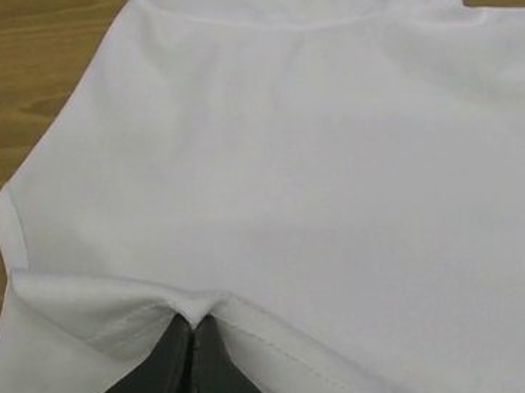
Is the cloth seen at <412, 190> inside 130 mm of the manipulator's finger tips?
no
